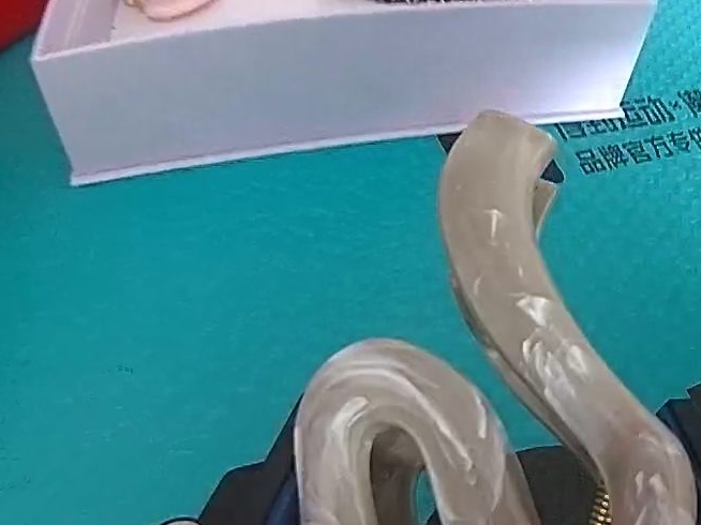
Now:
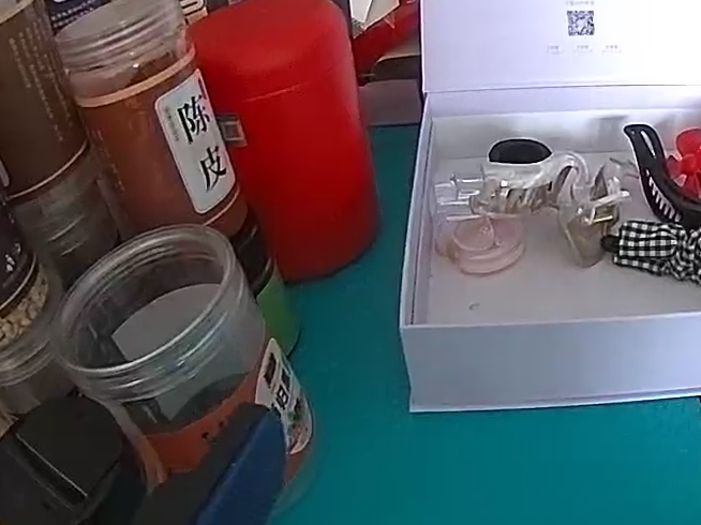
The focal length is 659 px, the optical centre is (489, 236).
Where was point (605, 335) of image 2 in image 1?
[300, 43]
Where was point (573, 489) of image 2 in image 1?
[271, 259]
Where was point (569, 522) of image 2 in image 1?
[266, 305]
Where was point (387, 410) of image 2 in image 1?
[47, 188]
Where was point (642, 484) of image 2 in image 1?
[364, 248]
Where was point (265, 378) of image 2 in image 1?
out of view
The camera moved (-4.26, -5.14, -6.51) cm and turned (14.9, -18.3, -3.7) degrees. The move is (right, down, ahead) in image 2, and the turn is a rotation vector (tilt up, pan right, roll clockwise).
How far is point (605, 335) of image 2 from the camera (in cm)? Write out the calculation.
Same point in image 1: (300, 43)
Lens distortion: too large to triangulate
Depth ≈ 27.7 cm
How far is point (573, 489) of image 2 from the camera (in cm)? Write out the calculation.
Same point in image 1: (271, 259)
Lens distortion: too large to triangulate
Depth ≈ 27.1 cm
